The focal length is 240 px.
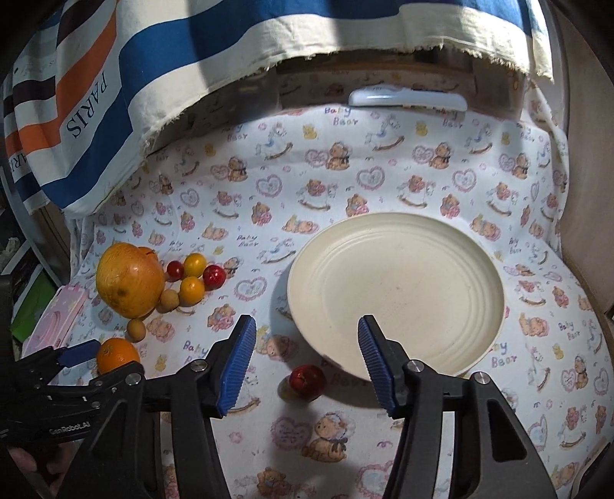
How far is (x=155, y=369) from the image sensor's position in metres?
0.174

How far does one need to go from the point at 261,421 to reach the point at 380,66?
0.473m

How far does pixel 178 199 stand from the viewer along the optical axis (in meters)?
0.325

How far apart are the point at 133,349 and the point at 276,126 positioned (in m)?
0.286

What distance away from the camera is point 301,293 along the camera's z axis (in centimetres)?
19.9

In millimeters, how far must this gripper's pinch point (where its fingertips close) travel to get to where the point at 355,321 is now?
68

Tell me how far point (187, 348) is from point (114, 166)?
0.267 m

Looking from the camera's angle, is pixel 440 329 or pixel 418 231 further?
pixel 418 231

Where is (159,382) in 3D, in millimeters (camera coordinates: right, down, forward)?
(-51, 43, 62)

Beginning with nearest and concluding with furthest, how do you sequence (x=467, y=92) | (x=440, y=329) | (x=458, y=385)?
(x=458, y=385) → (x=440, y=329) → (x=467, y=92)

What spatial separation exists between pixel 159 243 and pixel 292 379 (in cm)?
33.7

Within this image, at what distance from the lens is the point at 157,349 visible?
19.2cm

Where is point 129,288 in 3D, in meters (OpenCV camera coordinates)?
(-0.173, 0.029, 0.181)

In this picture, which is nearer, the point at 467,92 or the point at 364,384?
the point at 364,384

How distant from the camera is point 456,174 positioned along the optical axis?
0.248m

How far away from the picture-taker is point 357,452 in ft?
0.366

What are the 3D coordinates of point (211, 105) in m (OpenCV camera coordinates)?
(-0.170, -0.273, 0.329)

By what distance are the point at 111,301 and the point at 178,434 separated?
0.212 metres

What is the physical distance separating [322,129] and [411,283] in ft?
0.626

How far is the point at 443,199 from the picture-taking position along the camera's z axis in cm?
27.0

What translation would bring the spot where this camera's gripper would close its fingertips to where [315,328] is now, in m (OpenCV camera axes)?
(0.005, 0.016, 0.045)

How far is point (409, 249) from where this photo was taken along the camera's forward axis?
236 mm

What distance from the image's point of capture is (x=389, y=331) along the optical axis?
0.563ft

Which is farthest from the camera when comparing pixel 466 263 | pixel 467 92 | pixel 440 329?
pixel 467 92

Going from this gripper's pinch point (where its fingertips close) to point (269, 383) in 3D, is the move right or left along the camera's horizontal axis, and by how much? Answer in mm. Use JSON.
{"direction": "left", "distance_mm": 30}

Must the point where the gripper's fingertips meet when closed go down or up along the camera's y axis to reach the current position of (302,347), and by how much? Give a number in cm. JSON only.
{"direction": "down", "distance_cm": 3.5}

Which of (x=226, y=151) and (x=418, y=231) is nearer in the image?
(x=418, y=231)
